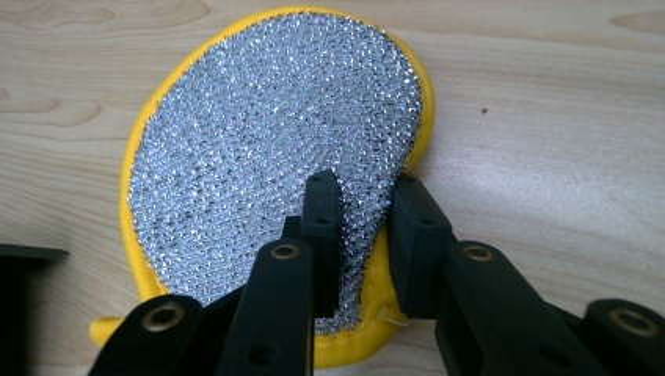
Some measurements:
### Can you tell how much farther the camera is from the spot at pixel (99, 168) than from the spot at pixel (446, 112)? Tell me briefly.
About 4.1 centimeters further away.

